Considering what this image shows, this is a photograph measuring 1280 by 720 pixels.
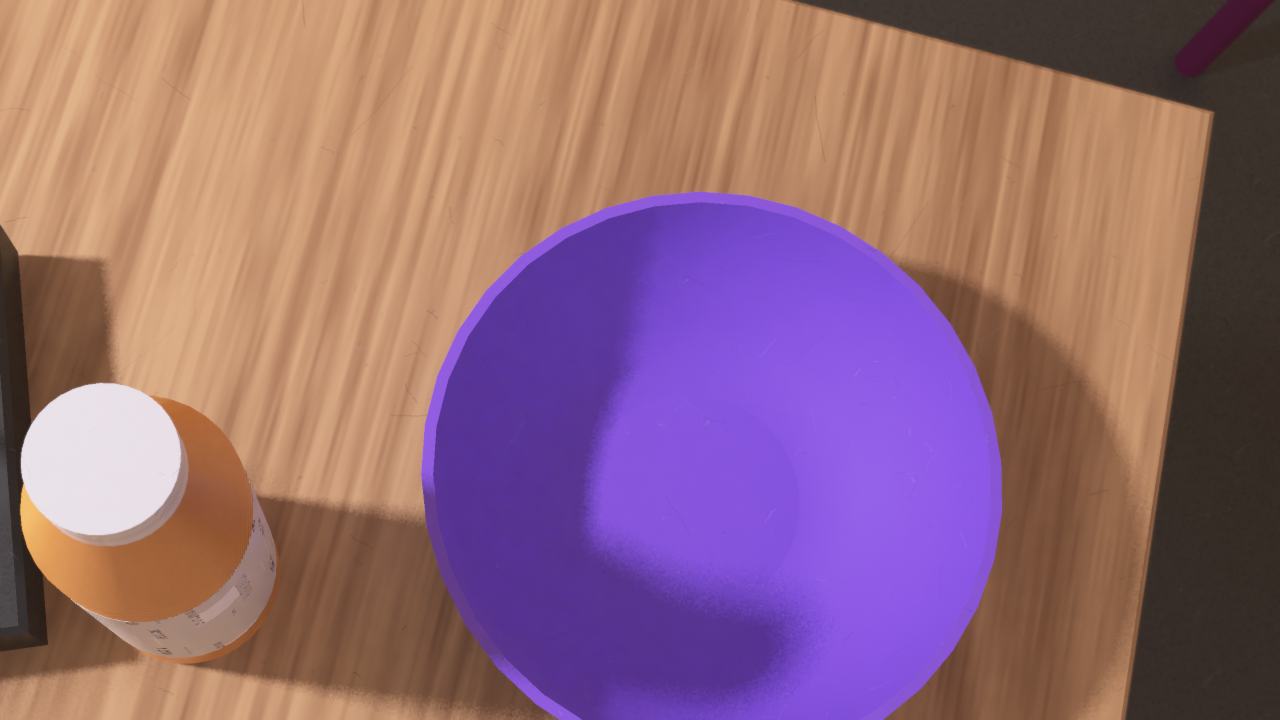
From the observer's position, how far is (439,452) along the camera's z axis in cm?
46.9

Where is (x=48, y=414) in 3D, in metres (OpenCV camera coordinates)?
(-0.114, 0.011, 0.354)

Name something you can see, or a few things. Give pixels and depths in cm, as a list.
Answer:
- bottle (148, 522): 35.4 cm

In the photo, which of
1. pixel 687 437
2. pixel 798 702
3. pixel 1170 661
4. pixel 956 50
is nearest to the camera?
pixel 798 702

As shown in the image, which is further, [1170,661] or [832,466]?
[1170,661]

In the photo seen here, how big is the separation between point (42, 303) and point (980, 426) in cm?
26.1

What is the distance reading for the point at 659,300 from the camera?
0.52m

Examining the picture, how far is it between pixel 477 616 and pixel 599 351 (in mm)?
93

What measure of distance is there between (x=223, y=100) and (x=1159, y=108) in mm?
285

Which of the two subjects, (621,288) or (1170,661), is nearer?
(621,288)

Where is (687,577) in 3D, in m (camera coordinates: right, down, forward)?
(0.013, 0.060, 0.509)

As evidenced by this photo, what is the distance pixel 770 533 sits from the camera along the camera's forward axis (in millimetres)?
515

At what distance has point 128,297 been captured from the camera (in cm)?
51.5

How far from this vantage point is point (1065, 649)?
521 millimetres

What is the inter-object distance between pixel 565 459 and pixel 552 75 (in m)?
0.12

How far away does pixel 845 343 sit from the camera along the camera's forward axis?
0.52 m

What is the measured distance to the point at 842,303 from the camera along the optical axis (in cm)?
51.0

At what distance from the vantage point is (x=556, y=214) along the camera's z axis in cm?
53.6
